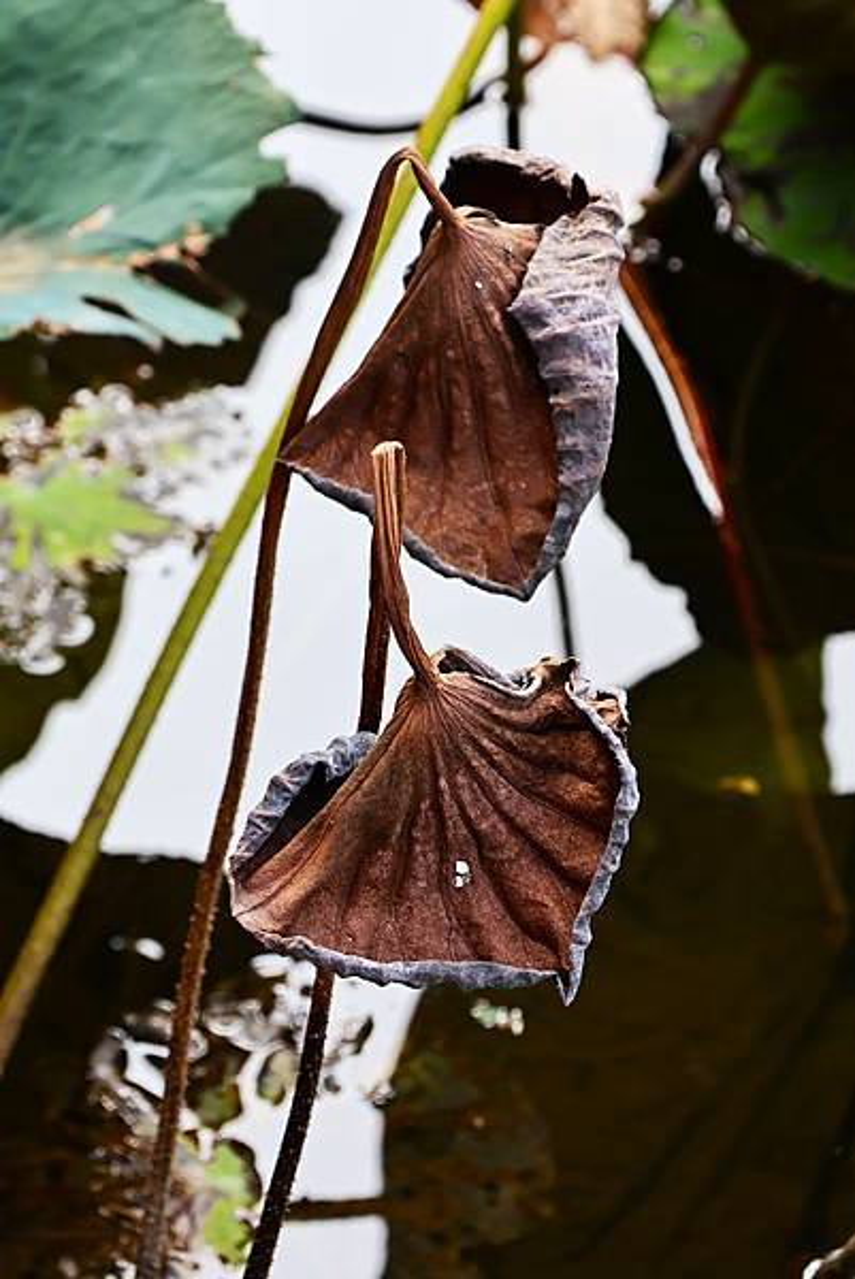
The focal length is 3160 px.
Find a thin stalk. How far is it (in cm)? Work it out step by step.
Location: (248, 702)
Edges: (137, 1265), (393, 156)
Size in the image = √((393 − 137)² + (1265 − 156)²) = 1138 px
Actual size ≈ 48.0 cm
Depth = focal length × actual size / size in the image = 3160 × 48.0 / 1138 = 133.3 cm
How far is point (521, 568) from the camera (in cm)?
113.0
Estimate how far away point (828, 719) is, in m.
1.91
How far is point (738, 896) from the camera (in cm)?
175.8
